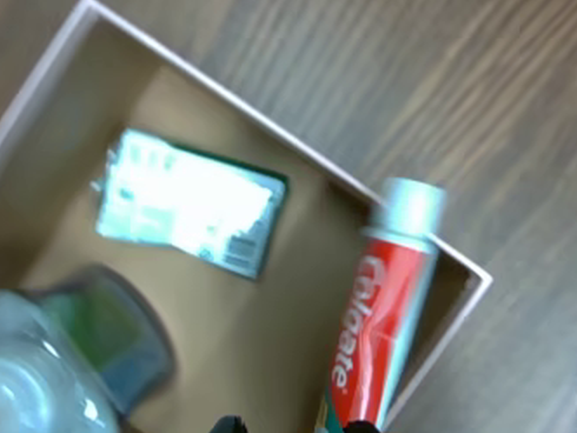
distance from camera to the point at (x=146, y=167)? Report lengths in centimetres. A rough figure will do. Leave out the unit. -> 29
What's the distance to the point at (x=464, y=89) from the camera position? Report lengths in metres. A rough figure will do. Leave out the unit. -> 0.30
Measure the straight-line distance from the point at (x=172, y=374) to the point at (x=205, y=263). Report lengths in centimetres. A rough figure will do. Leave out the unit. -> 7
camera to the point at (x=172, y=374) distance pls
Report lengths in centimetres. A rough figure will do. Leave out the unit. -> 32
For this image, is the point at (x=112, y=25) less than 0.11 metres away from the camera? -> No.
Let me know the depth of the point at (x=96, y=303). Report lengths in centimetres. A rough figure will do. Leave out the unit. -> 27
